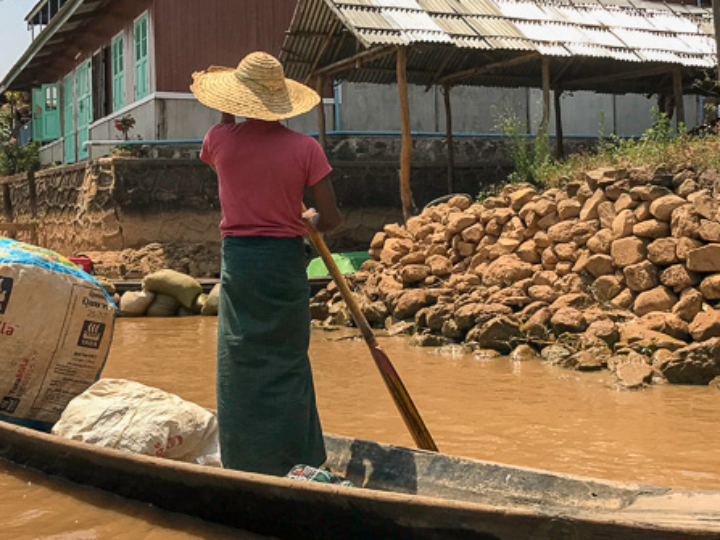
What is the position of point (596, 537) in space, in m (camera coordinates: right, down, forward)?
(0.68, 0.77, 2.84)

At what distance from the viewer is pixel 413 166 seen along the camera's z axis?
603 inches

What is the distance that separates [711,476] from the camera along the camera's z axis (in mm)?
4865

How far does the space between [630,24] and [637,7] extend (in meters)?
1.46

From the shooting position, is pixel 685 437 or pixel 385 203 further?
pixel 385 203

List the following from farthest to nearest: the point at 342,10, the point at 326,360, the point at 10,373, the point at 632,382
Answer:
the point at 342,10 > the point at 326,360 > the point at 632,382 > the point at 10,373

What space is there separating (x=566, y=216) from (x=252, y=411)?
6.34 metres

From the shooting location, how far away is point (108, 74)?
64.6 ft

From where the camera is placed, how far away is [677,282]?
8263mm

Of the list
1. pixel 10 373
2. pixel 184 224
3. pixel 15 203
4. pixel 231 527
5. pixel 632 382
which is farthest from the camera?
pixel 15 203

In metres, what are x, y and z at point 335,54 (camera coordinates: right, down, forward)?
(-0.33, -2.96, 13.24)

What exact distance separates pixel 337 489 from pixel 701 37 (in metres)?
12.2

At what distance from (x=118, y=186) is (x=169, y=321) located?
10.8 ft

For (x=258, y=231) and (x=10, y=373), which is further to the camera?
(x=10, y=373)

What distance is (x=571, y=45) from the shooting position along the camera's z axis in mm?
12469

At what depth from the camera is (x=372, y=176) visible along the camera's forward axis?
1547cm

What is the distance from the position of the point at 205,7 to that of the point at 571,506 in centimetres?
1396

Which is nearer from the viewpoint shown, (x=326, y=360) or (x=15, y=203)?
(x=326, y=360)

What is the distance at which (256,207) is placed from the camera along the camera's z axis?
4.09 m

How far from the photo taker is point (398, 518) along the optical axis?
3274mm

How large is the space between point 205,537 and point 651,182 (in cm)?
641

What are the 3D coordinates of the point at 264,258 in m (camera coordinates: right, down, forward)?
(-0.40, -0.05, 4.10)

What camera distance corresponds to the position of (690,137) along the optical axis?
37.1 ft
